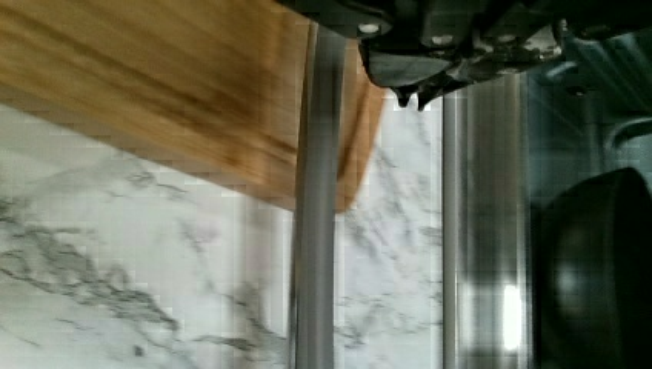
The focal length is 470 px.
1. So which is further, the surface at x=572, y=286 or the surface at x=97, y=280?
the surface at x=572, y=286
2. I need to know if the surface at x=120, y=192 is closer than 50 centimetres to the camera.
yes
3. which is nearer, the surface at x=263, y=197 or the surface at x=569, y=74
the surface at x=263, y=197
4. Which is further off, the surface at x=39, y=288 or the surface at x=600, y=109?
the surface at x=600, y=109
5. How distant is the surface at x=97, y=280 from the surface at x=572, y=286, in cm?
approx. 27.1 centimetres
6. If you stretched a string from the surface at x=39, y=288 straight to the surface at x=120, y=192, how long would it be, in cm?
approx. 4.3 centimetres
